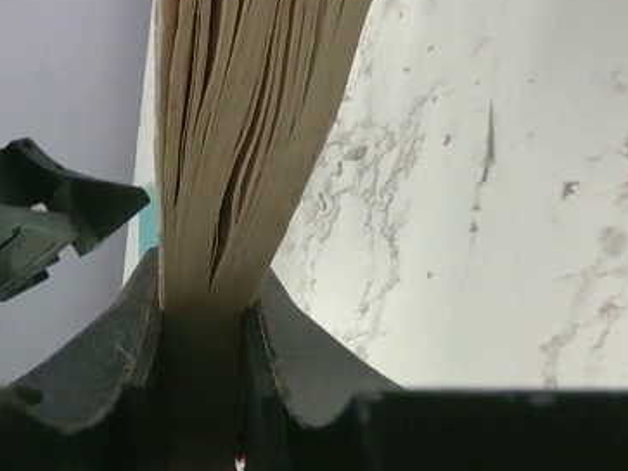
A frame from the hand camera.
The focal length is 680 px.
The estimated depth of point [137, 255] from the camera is 33.5 inches.
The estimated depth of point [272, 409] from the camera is 2.8 inches.
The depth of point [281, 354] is 3.6 inches.
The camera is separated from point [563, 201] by 13.4 inches.
